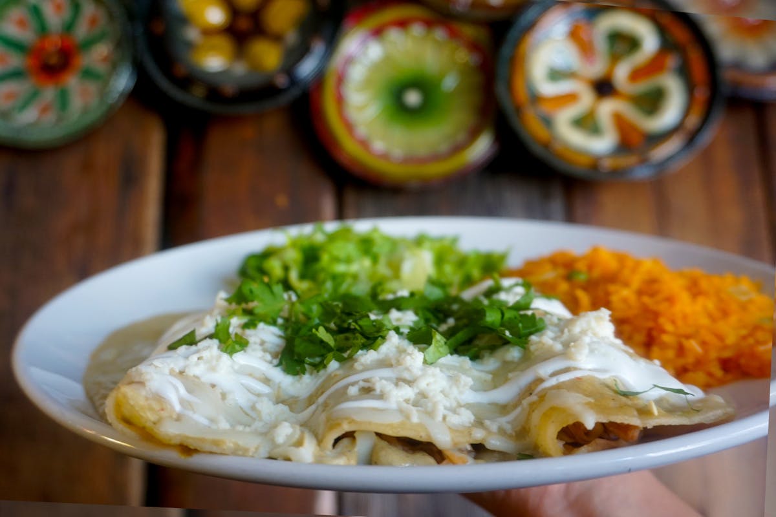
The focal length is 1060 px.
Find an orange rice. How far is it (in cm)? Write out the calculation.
Position in the image: (667, 312)
Opposite edges: (529, 261), (769, 349)
Apparent size = √((769 − 529)² + (349 − 261)²) = 256 px
Physical size ≈ 10.2 cm
Distance from the camera = focal length × physical size / apparent size = 1060 × 10.2 / 256 = 42.2 cm
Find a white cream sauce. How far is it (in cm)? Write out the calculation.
Position in the image: (383, 384)
Opposite edges: (127, 380), (694, 388)
Apparent size = √((694 − 127)² + (388 − 380)²) = 567 px
Physical size ≈ 19.6 cm
Distance from the camera = focal length × physical size / apparent size = 1060 × 19.6 / 567 = 36.6 cm
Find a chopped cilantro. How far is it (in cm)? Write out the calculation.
Position in the image: (369, 294)
Opposite edges: (174, 343), (531, 300)
Apparent size = √((531 − 174)² + (343 − 300)²) = 360 px
Physical size ≈ 14.2 cm
Distance from the camera = focal length × physical size / apparent size = 1060 × 14.2 / 360 = 41.8 cm
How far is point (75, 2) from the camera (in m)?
0.493
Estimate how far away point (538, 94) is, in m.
0.535
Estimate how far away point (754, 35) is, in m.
0.548
